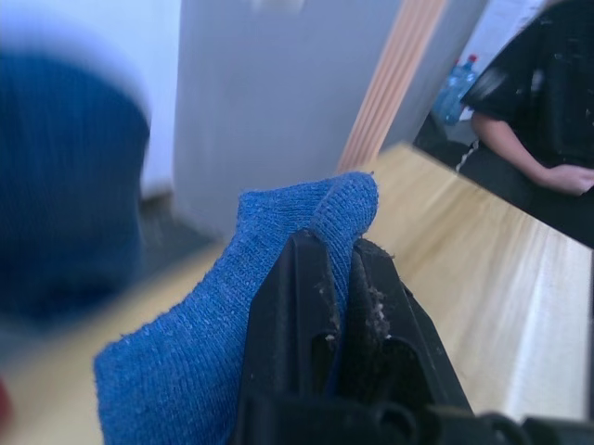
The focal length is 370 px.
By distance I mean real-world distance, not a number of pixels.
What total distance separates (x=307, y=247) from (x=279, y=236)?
1.34 inches

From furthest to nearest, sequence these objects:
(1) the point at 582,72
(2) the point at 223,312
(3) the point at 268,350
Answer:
(1) the point at 582,72
(2) the point at 223,312
(3) the point at 268,350

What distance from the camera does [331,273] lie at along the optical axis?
7.5cm

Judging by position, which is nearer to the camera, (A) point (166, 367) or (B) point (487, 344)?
(A) point (166, 367)

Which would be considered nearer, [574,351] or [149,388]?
[149,388]

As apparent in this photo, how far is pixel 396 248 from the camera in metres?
0.397

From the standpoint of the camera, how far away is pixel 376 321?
6.6 centimetres

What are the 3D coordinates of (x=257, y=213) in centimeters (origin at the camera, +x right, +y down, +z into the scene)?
(-1.2, -0.5, 12.8)

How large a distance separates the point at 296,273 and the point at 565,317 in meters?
0.379

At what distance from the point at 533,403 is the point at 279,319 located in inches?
11.75

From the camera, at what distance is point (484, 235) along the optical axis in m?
0.422

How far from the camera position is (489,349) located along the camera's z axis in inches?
12.16

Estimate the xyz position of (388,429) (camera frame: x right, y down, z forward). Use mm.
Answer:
(14, 30, 54)

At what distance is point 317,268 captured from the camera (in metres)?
0.074

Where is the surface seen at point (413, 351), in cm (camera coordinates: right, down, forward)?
(2.1, 2.1, 6.2)

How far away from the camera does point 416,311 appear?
75 millimetres

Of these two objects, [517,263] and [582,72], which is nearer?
[517,263]

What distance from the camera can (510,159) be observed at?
0.895 meters

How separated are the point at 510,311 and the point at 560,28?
800 mm

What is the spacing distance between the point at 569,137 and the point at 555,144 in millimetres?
30

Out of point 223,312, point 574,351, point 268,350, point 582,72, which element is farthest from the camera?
point 582,72

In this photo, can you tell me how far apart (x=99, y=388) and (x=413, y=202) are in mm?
430

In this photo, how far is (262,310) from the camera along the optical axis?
69 mm
